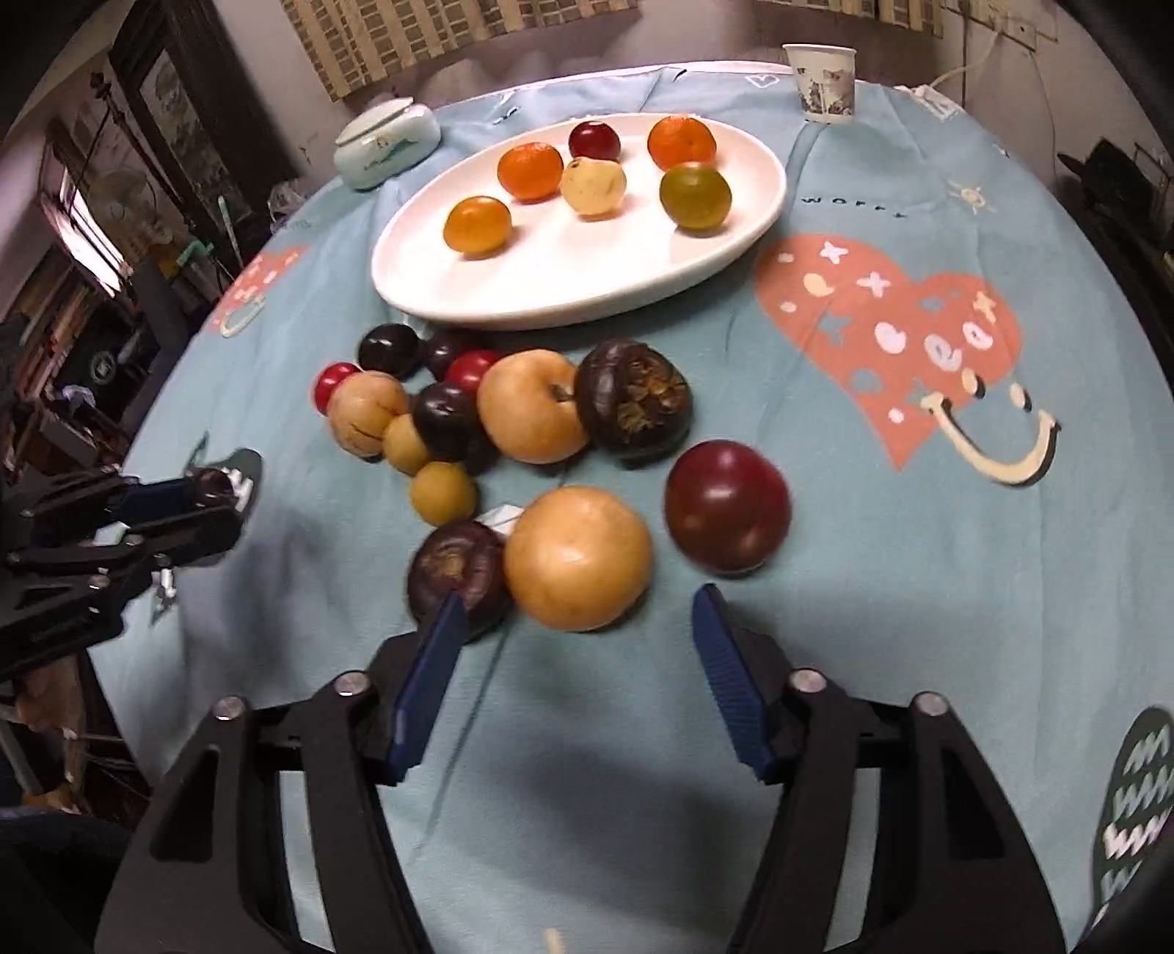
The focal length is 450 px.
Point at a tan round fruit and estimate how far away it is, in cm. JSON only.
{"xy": [577, 557], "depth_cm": 12.0}
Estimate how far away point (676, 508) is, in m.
0.127
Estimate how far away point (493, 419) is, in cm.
15.5
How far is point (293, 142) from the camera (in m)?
1.009
